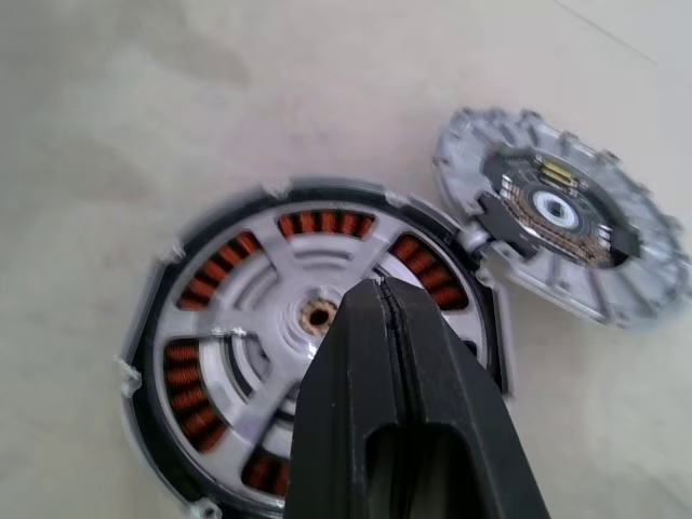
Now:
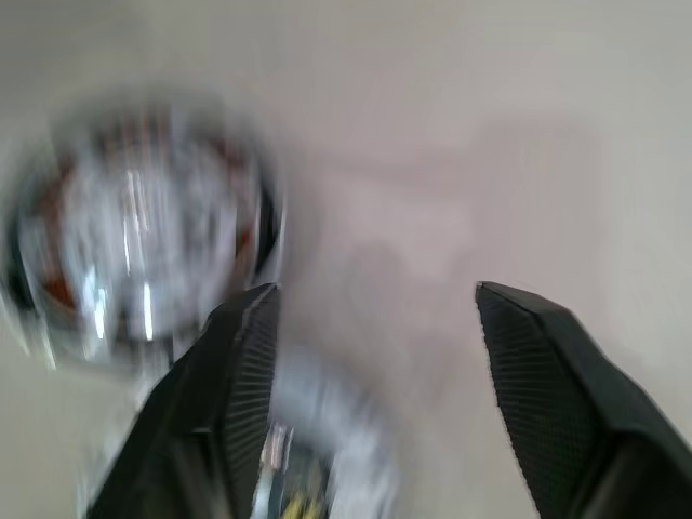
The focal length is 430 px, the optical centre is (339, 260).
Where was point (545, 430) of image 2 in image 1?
on the gripper
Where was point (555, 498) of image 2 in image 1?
on the gripper
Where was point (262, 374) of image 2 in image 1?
on the gripper
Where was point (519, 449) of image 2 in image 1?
on the gripper
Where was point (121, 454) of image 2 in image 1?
on the gripper
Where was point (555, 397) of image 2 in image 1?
on the gripper
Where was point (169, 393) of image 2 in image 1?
on the gripper
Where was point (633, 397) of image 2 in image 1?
on the gripper
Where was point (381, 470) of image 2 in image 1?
out of view
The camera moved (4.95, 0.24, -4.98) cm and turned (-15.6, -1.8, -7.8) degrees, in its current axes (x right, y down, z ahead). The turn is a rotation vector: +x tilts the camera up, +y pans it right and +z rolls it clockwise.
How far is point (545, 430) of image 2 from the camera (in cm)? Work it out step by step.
Match in image 1: it moves with the camera, so can't triangulate
Depth by eye ≈ 7.1 cm
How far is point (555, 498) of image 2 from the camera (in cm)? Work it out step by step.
Match in image 1: it moves with the camera, so can't triangulate
Depth by eye ≈ 6.8 cm
